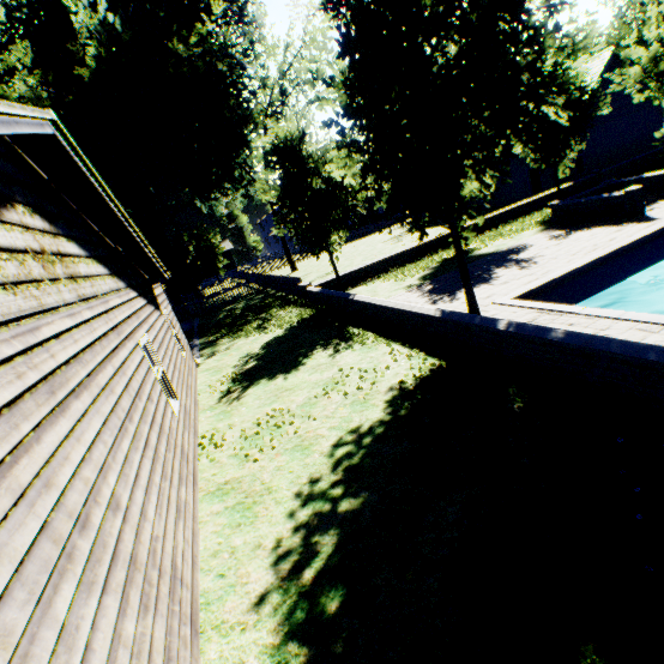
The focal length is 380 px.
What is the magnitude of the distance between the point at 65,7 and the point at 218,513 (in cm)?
4564

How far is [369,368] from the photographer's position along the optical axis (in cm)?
899

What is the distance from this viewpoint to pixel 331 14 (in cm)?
781

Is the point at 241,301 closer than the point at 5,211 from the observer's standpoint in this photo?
No

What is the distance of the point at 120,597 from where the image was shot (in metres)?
2.83

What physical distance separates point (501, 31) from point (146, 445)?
8.28 m

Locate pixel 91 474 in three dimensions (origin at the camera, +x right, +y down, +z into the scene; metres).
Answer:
(-1.99, 1.18, 3.20)

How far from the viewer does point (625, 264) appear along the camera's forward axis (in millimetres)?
11404

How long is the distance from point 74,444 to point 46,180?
4.43 meters

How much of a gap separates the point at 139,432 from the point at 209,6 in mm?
41400

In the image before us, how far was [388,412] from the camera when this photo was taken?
22.4 feet

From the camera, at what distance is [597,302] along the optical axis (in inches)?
444

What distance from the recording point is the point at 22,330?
3.11 meters

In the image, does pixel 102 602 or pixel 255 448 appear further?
pixel 255 448

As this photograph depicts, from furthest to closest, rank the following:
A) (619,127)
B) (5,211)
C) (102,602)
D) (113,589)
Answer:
(619,127)
(5,211)
(113,589)
(102,602)

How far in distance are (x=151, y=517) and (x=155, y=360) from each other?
4.45m

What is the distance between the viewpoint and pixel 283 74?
28.9 m

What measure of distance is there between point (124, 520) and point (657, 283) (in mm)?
15223

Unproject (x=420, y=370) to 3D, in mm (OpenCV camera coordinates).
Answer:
(1823, 812, 7904)

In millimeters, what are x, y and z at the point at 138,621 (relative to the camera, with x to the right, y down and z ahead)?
(-1472, 2205, 2928)

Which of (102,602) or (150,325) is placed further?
(150,325)

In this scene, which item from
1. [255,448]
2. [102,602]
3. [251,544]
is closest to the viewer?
[102,602]

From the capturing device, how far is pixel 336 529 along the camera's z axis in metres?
4.69
